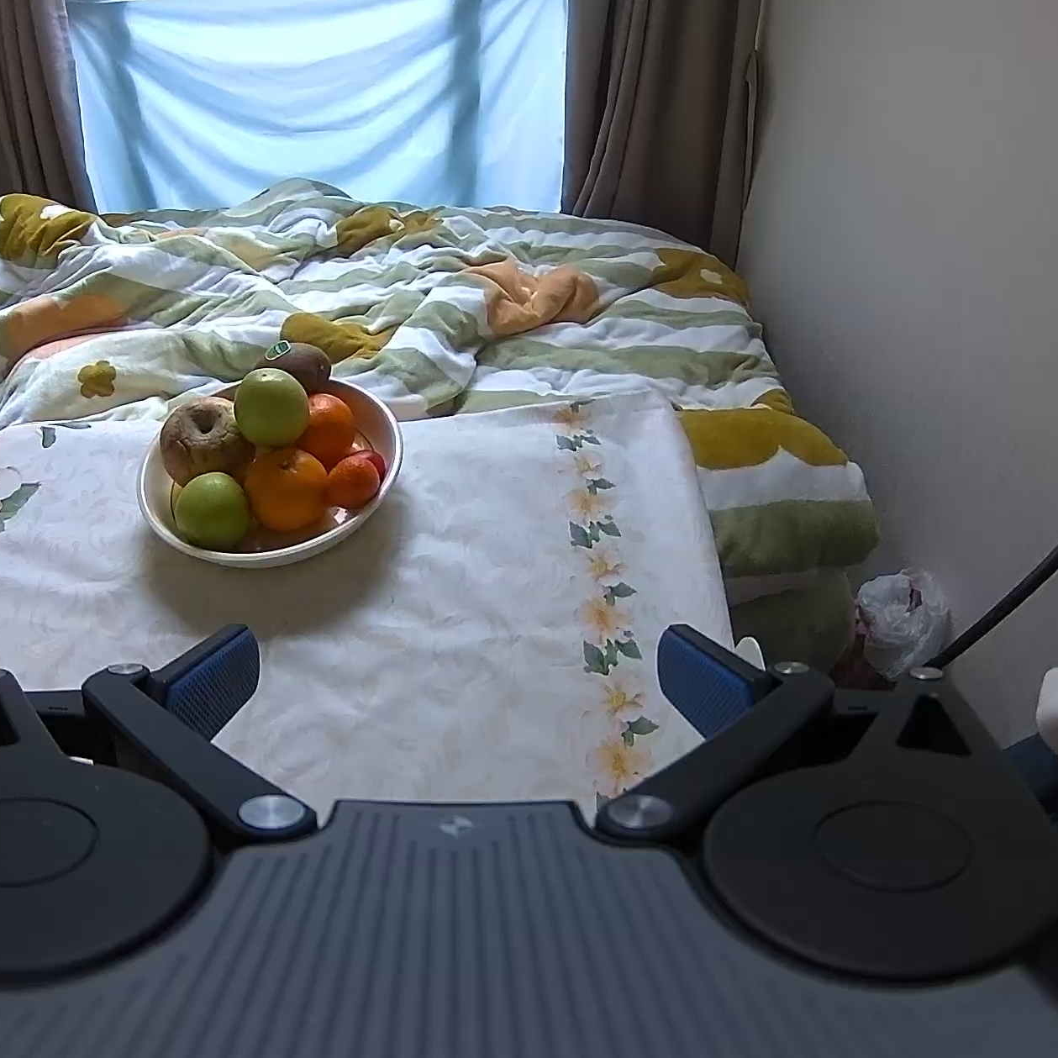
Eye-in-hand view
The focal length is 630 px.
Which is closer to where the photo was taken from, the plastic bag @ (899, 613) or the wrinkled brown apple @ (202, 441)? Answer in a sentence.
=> Measured from the camera, the closer of the plastic bag @ (899, 613) and the wrinkled brown apple @ (202, 441) is the wrinkled brown apple.
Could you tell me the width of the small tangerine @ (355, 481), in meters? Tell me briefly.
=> The breadth of the small tangerine @ (355, 481) is about 0.034 meters.
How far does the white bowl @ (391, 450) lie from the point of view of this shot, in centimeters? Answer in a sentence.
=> From where the picture was taken, the white bowl @ (391, 450) is about 44.4 centimeters away.
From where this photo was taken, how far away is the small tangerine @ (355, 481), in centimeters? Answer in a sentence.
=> The range from the camera to the small tangerine @ (355, 481) is 39.8 centimeters.
